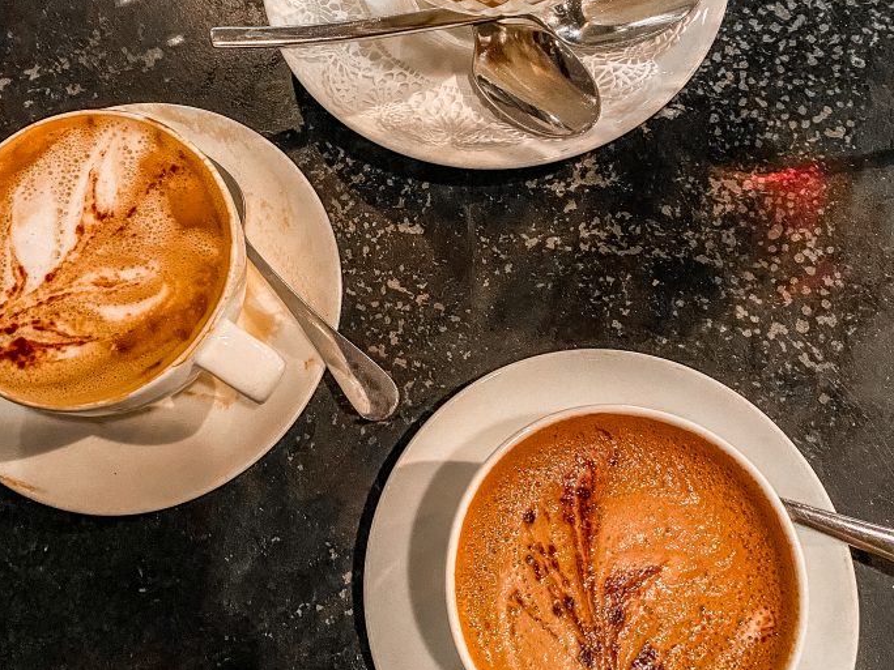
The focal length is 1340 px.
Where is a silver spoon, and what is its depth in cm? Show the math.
Position in the image: (528, 42)
Opposite edges: (216, 46), (693, 9)
Size in the image = √((693 - 216)² + (46 - 9)²) = 478 px
Physical size ≈ 14.1 cm
Distance from the camera = focal length × physical size / size in the image = 1340 × 14.1 / 478 = 39.5 cm
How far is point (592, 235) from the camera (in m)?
0.41
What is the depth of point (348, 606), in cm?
39.3
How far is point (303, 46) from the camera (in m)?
0.40
